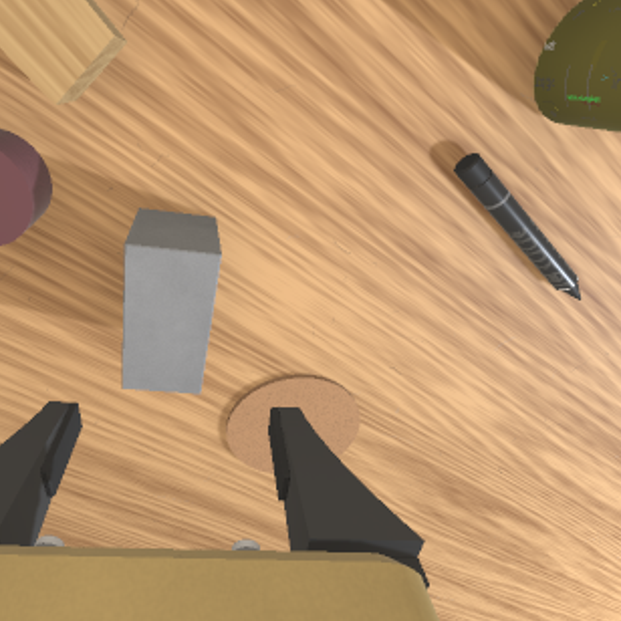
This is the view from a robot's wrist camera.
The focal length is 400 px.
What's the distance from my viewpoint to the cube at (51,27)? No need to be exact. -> The camera is 13cm from the cube at (51,27).
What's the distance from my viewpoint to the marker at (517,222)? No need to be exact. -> The camera is 25cm from the marker at (517,222).
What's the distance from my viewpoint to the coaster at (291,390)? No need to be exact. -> The camera is 28cm from the coaster at (291,390).
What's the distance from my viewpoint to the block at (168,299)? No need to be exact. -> The camera is 17cm from the block at (168,299).
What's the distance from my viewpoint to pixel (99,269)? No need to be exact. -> The camera is 21cm from pixel (99,269).
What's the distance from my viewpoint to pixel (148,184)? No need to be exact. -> The camera is 19cm from pixel (148,184).
